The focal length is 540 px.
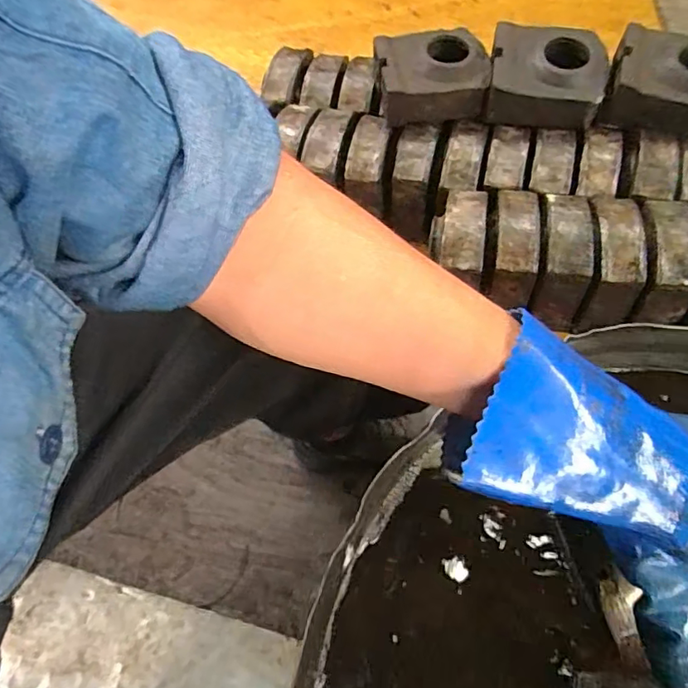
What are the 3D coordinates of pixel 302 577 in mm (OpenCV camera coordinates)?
(-56, 323, 761)

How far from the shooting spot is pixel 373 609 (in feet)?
1.527

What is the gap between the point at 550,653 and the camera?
1.368 feet

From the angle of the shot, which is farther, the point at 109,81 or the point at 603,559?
the point at 603,559

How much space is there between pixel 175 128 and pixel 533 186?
0.756 metres

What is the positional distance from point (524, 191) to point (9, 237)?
0.798 meters

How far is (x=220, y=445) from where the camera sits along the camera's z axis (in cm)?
85.6

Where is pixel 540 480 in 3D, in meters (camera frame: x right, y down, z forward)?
(0.093, 0.064, 0.253)

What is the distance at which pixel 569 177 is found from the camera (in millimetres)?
857

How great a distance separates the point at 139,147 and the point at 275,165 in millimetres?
63

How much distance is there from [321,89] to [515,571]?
93.0 centimetres

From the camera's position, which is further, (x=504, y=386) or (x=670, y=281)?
(x=670, y=281)

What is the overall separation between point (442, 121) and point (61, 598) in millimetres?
944

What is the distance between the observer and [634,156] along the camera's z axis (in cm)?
84.0

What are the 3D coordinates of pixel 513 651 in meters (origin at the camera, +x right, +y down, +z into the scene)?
(0.135, 0.243, 0.427)

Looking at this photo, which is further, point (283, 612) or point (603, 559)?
point (283, 612)

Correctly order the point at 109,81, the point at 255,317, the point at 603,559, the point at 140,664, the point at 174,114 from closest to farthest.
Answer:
the point at 109,81
the point at 174,114
the point at 255,317
the point at 603,559
the point at 140,664

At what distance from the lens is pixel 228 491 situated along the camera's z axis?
0.830m

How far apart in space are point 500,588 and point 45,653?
647 mm

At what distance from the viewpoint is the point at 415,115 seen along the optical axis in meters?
0.933

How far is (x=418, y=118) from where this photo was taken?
0.936m

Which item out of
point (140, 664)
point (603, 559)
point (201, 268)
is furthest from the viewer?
point (140, 664)

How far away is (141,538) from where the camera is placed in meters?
0.813
